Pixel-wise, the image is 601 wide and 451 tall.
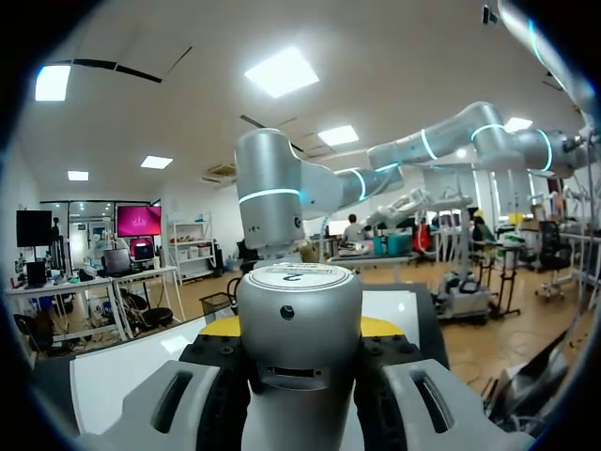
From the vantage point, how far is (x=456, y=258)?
171.1cm

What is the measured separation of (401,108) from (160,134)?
356.0 centimetres

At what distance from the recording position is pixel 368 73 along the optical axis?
5.144ft

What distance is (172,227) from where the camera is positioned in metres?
4.12

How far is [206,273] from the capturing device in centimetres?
455.0

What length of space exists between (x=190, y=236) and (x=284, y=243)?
5.21m

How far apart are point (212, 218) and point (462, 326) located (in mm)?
5765

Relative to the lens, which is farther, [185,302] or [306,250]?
[306,250]

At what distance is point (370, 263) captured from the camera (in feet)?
5.02

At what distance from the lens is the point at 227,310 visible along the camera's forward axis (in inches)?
16.56

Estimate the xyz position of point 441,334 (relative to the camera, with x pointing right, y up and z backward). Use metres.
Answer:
(0.308, -0.228, -0.328)

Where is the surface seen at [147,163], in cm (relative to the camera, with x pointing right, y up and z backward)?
(-303.2, 134.7, -276.1)

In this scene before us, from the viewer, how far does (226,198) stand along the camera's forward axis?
217.45 inches

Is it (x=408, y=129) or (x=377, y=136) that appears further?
(x=377, y=136)

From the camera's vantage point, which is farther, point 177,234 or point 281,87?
point 177,234

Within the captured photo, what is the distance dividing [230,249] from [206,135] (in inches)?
144.36

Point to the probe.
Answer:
(299, 311)

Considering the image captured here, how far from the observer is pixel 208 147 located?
2930 mm
